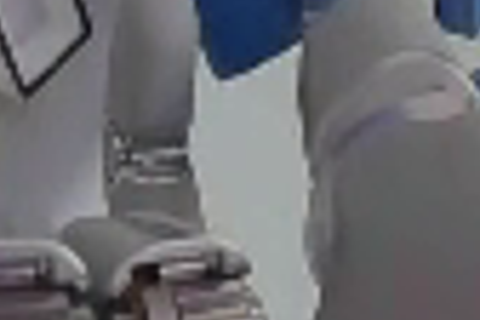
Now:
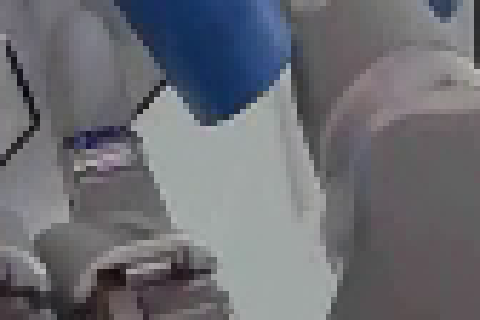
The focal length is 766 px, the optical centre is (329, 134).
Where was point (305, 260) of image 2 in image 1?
hidden
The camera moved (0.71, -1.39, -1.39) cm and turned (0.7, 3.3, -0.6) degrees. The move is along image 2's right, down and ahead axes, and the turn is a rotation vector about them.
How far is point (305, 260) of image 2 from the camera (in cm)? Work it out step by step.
Match in image 1: hidden, so can't triangulate
Depth ≈ 29.5 cm
